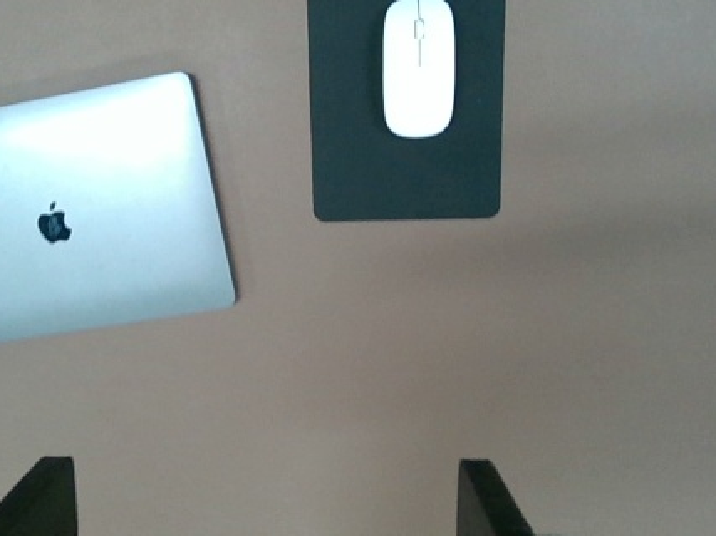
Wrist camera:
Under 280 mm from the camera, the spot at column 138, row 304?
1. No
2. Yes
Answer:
1
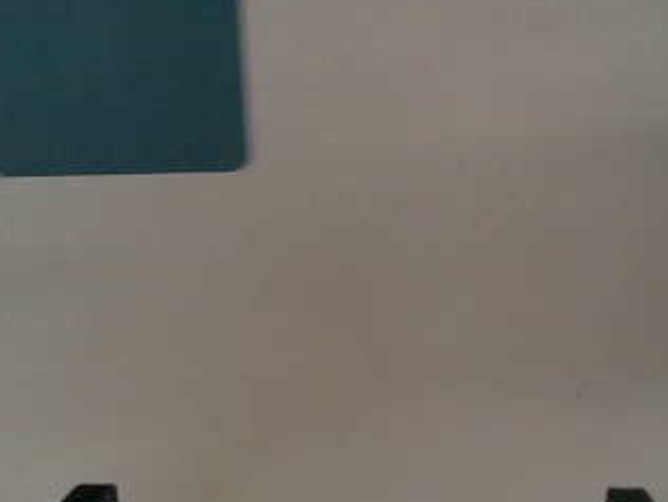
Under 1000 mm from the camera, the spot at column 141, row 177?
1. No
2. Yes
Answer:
2
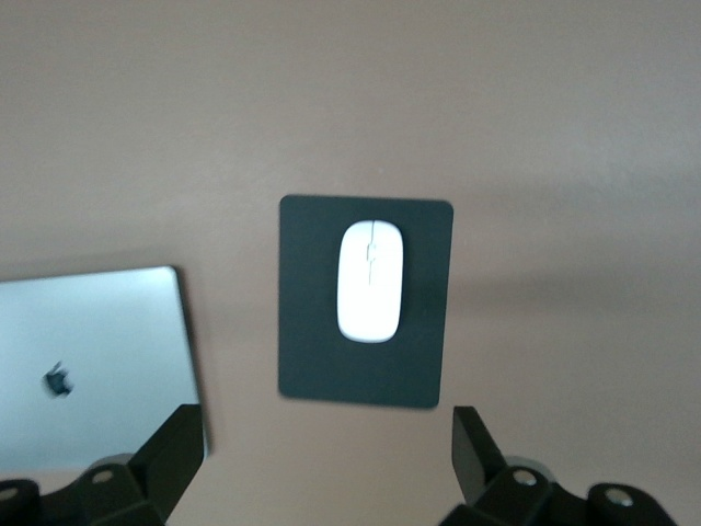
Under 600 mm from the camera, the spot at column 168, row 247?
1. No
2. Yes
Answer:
2
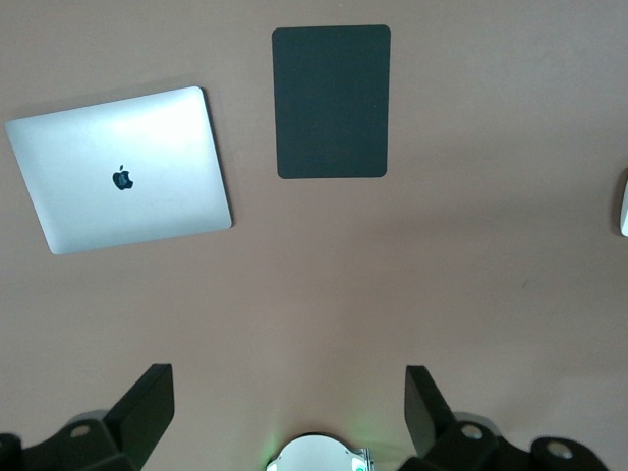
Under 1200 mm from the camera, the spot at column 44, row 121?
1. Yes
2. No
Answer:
1
